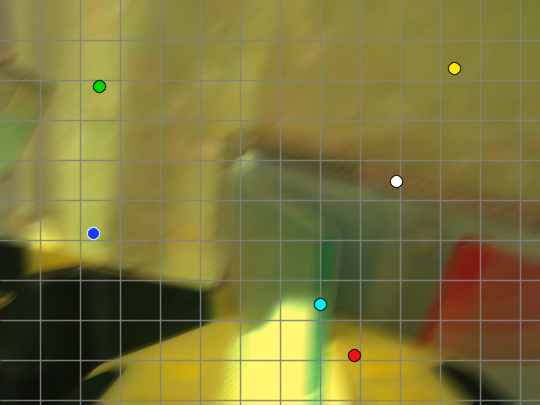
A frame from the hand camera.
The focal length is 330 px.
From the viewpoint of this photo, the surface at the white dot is 9.0 cm away.
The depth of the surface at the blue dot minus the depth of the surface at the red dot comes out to 18.0 cm.
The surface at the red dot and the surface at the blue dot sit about 23.7 cm from each other.
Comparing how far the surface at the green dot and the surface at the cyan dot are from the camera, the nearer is the surface at the cyan dot.
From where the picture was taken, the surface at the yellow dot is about 7.9 cm away.
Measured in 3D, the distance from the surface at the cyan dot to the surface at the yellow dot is 6.5 cm.
